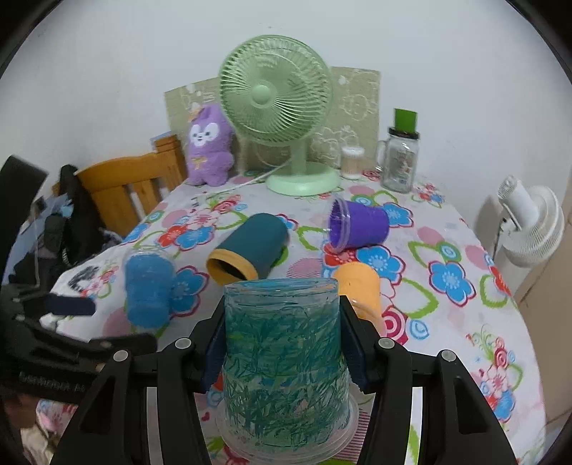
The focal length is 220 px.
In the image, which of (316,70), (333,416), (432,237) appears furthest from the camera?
(432,237)

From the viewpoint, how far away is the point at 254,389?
3.08 inches

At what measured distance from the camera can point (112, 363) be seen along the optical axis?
0.181ft

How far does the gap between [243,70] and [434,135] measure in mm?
520

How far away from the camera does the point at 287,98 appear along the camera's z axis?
0.293m

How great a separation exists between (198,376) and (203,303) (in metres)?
0.201

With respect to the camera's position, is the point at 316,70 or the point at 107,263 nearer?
the point at 316,70

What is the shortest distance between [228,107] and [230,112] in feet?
0.038

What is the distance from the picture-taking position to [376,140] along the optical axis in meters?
0.503

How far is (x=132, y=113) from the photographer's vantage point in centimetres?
50.3

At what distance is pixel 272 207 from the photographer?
421mm

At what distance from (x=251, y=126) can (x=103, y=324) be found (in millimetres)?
405

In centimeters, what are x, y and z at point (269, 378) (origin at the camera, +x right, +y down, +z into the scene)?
(-0.6, 5.4, 7.8)

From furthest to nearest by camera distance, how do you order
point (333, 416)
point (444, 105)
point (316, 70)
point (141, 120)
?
point (141, 120) > point (444, 105) > point (316, 70) > point (333, 416)

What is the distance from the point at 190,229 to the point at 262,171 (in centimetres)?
28.9

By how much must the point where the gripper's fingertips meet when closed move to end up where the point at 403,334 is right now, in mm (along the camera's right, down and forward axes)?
(125, 59, 65)

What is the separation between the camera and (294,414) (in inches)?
2.93

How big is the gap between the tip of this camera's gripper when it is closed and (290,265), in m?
0.164

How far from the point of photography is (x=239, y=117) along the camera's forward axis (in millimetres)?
353

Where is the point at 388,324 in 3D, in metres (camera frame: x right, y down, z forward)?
(0.113, 0.086, 0.207)

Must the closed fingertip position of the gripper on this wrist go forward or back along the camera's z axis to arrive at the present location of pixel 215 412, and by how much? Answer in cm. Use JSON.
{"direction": "forward", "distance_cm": 1.9}

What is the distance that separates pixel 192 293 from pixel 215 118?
436 mm

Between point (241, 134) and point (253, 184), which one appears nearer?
point (241, 134)

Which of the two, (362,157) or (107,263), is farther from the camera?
(362,157)

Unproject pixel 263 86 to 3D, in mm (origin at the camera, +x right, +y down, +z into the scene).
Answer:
(-33, -252, 285)

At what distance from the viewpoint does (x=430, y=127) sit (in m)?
0.443

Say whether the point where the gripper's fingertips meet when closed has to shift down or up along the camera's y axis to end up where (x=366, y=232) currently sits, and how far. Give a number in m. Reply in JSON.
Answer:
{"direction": "up", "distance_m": 0.053}
